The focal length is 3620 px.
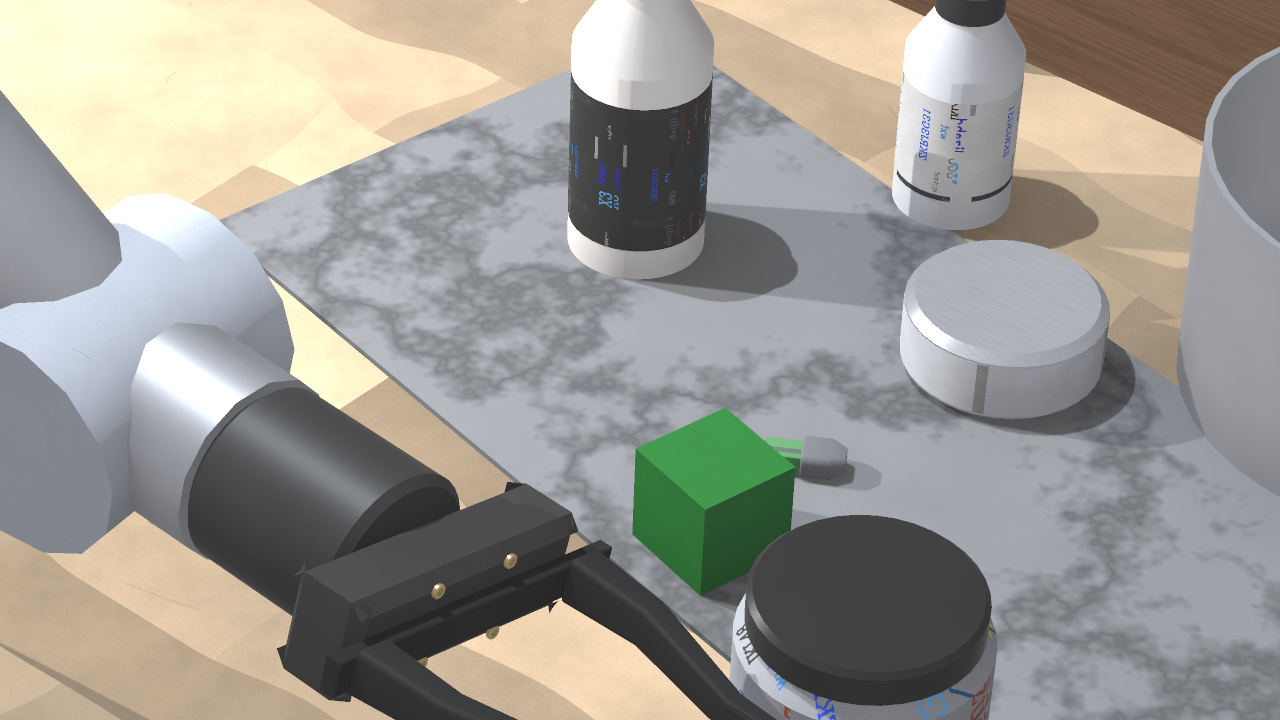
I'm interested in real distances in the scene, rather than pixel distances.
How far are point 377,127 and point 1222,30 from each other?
1945 millimetres

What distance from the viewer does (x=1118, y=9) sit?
11.402 ft

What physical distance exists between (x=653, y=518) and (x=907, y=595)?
0.228m

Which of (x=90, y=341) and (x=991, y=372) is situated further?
(x=991, y=372)

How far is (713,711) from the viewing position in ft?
3.636

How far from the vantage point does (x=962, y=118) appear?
155.0 cm

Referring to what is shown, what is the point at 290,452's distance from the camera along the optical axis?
113.1 cm

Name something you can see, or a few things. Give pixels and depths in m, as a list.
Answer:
- block (711, 499): 1.373 m
- can (1004, 329): 1.475 m

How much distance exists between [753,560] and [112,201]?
36.3cm

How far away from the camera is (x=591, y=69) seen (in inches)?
58.90

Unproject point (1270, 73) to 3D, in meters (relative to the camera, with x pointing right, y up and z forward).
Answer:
(0.261, 0.119, 1.500)

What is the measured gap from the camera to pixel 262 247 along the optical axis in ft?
5.124

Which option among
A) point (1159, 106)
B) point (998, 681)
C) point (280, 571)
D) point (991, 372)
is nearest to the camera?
point (280, 571)

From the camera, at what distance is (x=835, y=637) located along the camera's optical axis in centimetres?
117.4

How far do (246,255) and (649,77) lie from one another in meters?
0.330

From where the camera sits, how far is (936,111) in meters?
1.552

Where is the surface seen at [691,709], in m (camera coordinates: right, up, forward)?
(0.019, -0.130, 1.350)

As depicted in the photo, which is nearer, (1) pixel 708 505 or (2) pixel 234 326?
(2) pixel 234 326
